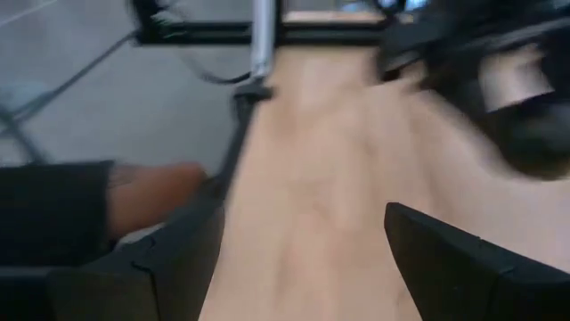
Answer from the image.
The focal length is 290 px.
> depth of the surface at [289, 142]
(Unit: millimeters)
About 344 millimeters.
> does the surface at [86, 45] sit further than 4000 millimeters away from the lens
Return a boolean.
False
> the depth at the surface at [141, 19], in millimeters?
Close to 535 millimeters.
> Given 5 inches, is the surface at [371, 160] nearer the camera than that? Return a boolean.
False
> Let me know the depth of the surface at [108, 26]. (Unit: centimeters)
Maybe 266.8 centimeters.
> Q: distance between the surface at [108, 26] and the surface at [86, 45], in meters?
The distance is about 0.295 meters.
